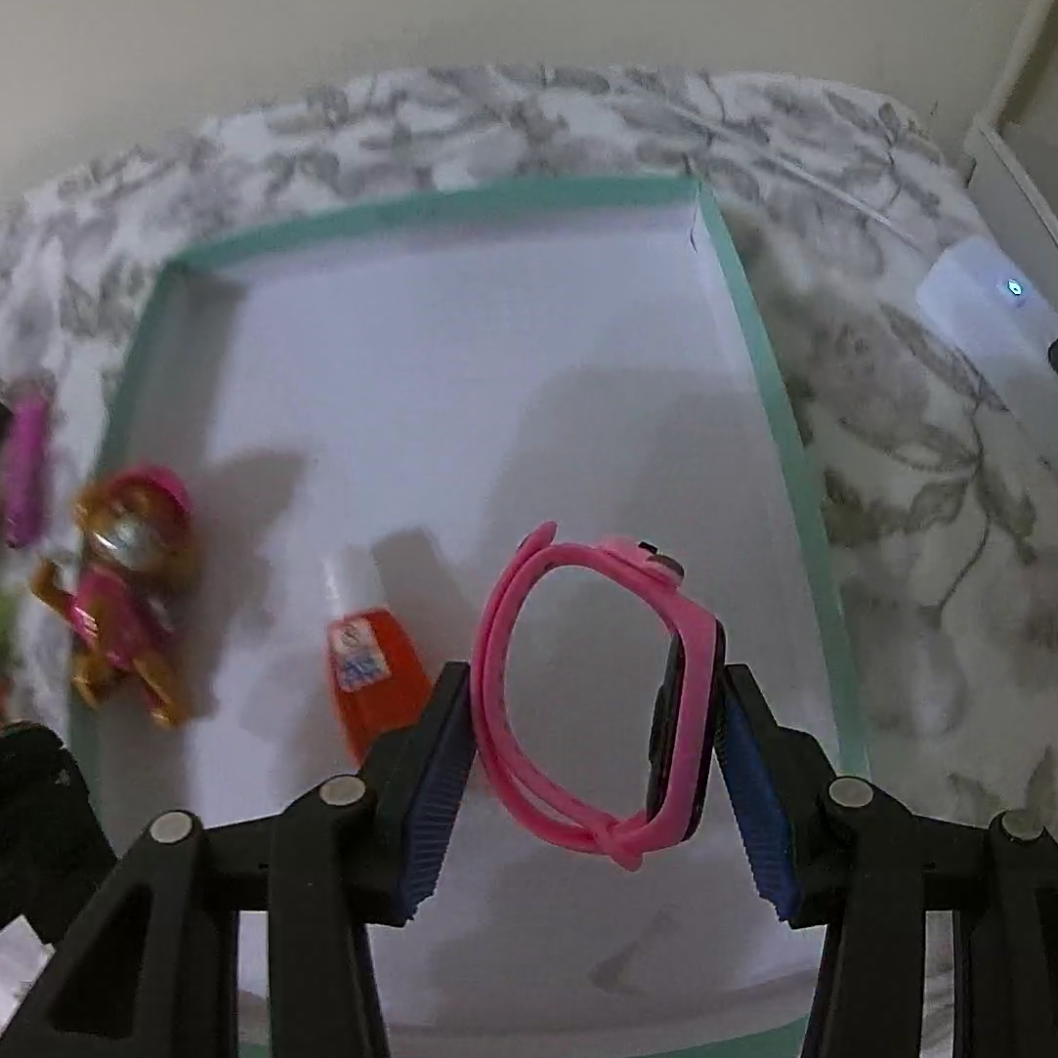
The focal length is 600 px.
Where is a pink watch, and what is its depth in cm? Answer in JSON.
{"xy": [673, 821], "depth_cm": 9.9}
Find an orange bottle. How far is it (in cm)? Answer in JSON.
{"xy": [380, 688], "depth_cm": 14.2}
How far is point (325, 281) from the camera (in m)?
0.215
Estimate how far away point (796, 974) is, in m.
0.132
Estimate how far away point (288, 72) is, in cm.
27.9
